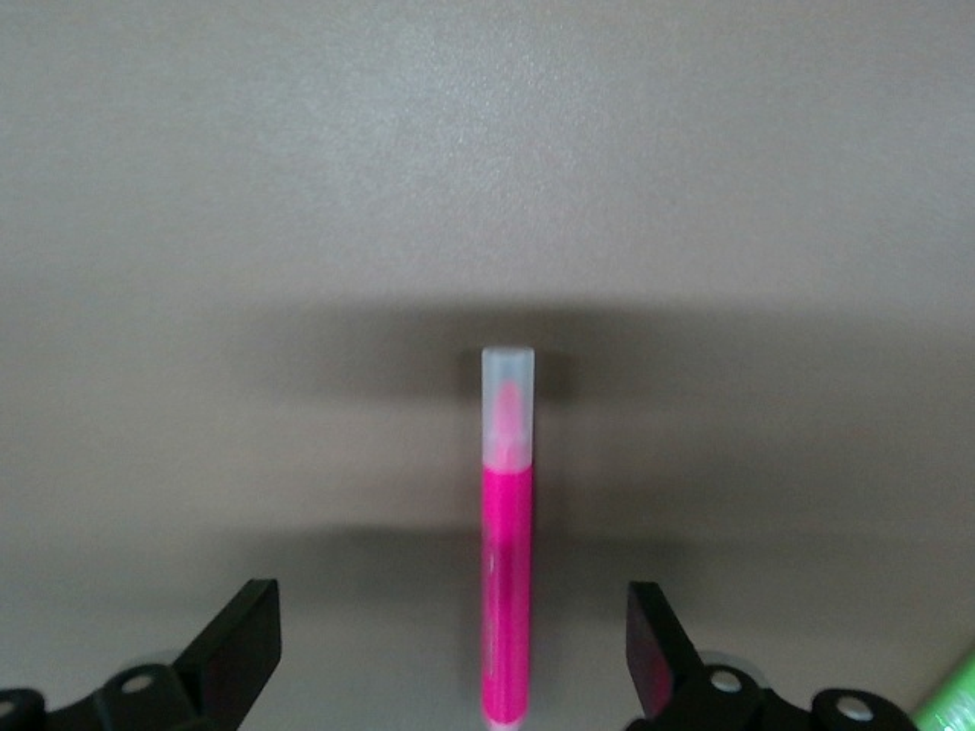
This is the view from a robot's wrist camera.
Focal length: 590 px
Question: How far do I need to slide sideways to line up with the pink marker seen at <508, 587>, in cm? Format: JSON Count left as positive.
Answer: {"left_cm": -1.5}

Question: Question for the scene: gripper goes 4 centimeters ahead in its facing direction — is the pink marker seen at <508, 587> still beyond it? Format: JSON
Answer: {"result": false}

